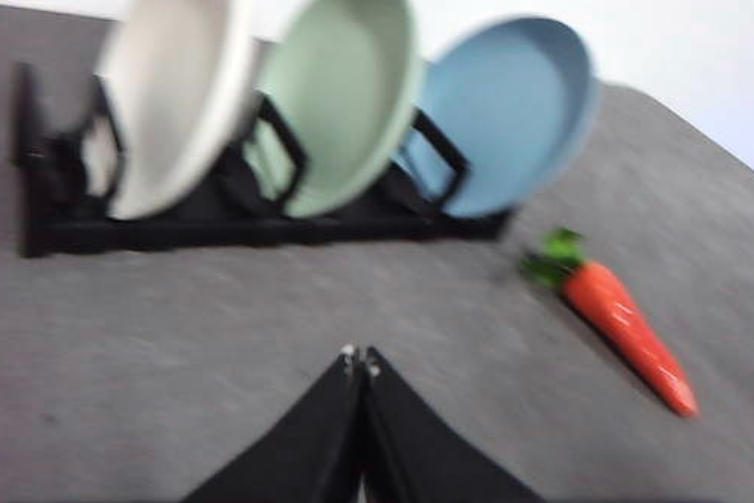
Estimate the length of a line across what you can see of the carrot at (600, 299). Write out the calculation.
Real size ≈ 15.3 cm
Edge pixels: (544, 247), (686, 378)
Size in the image = √((686 - 544)² + (378 - 247)²) = 193 px
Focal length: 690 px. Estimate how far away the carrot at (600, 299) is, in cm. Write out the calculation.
Depth = focal length × real size / size in the image = 690 × 15.3 / 193 = 54.7 cm
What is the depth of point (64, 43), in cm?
69.0
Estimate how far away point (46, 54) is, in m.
0.662
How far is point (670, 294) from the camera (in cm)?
65.9
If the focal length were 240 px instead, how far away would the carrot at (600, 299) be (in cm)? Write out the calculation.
Depth = focal length × real size / size in the image = 240 × 15.3 / 193 = 19.0 cm
